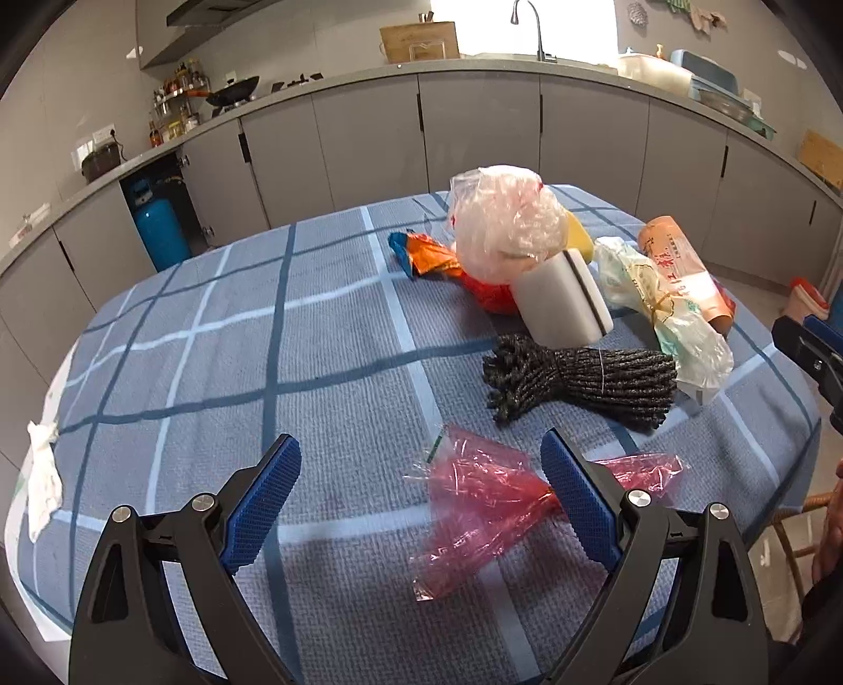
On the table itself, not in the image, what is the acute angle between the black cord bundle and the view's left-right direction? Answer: approximately 10°
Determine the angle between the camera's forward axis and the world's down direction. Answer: approximately 46°
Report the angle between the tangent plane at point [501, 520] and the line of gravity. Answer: approximately 63°
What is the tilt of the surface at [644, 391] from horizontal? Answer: approximately 60°
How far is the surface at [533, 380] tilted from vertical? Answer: approximately 31°
